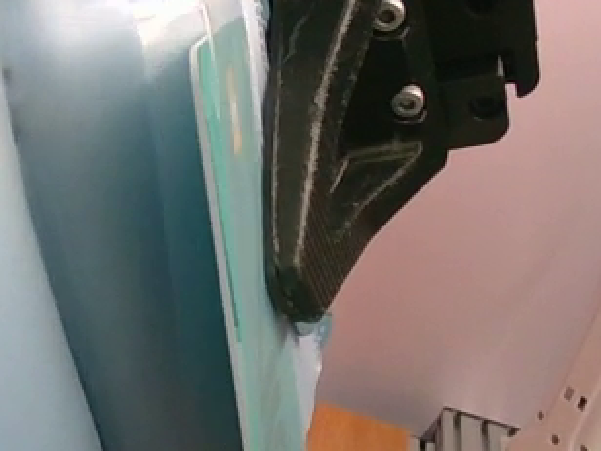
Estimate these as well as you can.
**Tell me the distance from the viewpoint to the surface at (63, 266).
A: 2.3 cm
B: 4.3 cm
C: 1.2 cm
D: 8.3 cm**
D

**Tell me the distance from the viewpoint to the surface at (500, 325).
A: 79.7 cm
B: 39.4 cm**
A

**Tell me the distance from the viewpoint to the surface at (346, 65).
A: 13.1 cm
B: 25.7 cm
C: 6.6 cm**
A

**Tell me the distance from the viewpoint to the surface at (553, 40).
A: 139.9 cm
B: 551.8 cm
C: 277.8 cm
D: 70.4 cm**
D

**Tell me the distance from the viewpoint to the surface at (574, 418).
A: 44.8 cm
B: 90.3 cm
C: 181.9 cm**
A

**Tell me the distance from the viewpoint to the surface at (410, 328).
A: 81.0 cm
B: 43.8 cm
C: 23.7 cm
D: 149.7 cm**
A

